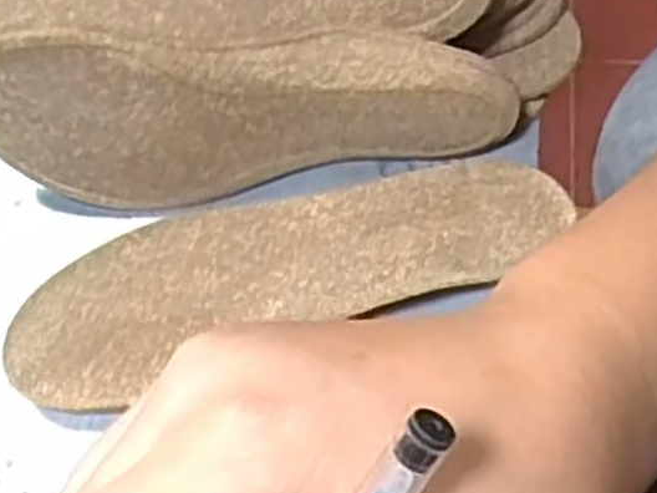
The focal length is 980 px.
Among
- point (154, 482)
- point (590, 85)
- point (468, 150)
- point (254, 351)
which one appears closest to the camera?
point (154, 482)

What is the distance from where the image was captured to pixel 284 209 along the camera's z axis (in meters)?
0.440

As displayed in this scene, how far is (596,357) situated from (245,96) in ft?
0.801

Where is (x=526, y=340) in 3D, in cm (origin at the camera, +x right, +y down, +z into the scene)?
(4.5, 2.1, 21.9)

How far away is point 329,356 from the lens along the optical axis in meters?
0.199

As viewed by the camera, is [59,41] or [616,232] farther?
[59,41]

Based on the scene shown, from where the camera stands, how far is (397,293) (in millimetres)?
395

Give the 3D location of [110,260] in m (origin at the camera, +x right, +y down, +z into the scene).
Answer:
(-0.096, 0.006, 0.435)

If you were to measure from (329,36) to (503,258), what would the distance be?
0.120m

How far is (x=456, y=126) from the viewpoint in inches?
16.98

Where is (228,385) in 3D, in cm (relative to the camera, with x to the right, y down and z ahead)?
(-1.9, 2.7, 18.9)

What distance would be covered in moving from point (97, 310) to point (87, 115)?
84 millimetres

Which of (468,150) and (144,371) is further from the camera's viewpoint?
(468,150)

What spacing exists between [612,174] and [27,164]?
26.0 cm

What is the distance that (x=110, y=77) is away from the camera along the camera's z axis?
415 mm

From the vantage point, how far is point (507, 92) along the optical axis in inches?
16.46

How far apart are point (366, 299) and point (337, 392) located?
21.1cm

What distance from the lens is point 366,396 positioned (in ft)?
0.622

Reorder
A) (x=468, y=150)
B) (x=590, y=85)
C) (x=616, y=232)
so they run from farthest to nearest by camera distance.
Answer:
(x=590, y=85), (x=468, y=150), (x=616, y=232)

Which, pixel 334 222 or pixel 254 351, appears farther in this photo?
pixel 334 222

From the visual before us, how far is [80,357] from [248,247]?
8.6 cm

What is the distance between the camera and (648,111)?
1.303 ft

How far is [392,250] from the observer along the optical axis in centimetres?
41.9
